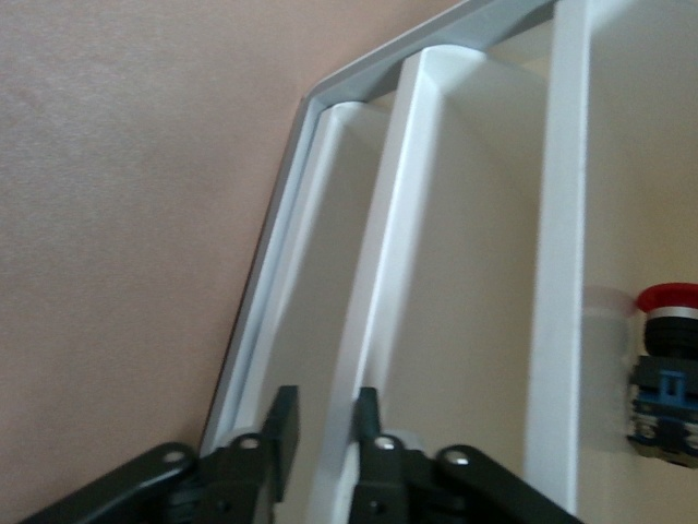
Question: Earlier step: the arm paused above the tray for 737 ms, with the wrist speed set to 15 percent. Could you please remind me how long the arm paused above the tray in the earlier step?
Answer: The arm paused above the tray for 737 ms.

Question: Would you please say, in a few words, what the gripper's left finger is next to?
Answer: The gripper's right finger

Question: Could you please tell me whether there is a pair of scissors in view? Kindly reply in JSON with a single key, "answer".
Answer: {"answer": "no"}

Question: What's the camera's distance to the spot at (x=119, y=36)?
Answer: From where the picture was taken, the spot at (x=119, y=36) is about 0.182 m away.

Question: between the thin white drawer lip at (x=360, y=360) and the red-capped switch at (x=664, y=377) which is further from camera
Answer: Of the thin white drawer lip at (x=360, y=360) and the red-capped switch at (x=664, y=377), the more remote from the camera is the red-capped switch.

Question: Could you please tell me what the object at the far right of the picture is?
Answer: It is a push-button switch with a red cap and a dark body.

